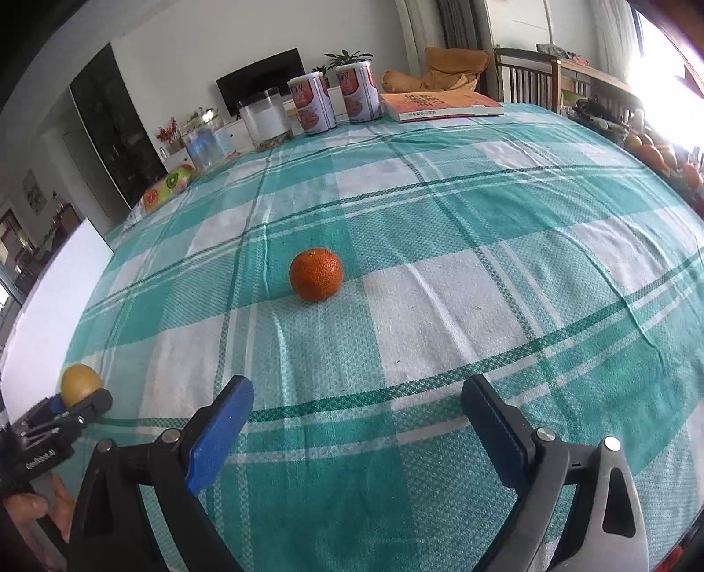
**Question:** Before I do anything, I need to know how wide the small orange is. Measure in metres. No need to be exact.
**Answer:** 0.03 meters

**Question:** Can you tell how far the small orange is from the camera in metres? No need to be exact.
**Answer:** 0.15 meters

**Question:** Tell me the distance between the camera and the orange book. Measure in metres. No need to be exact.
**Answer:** 0.35 meters

